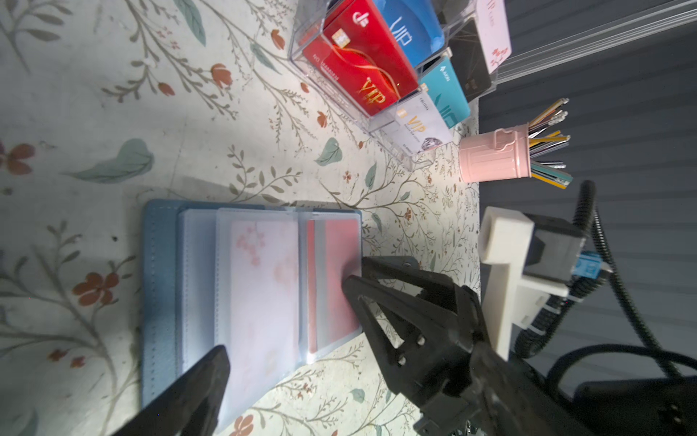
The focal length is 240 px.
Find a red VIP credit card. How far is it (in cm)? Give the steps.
Position in the image: (359, 56)
Opposite edges: (329, 77), (392, 37)
Size in pixels = √((392 - 329)² + (77 - 37)²) = 75 px
Real size ≈ 5.3 cm
Depth = focal length × real size / size in pixels = 240 × 5.3 / 75 = 17.0 cm
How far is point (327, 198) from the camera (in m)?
0.199
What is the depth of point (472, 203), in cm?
58.1
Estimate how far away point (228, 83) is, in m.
0.138
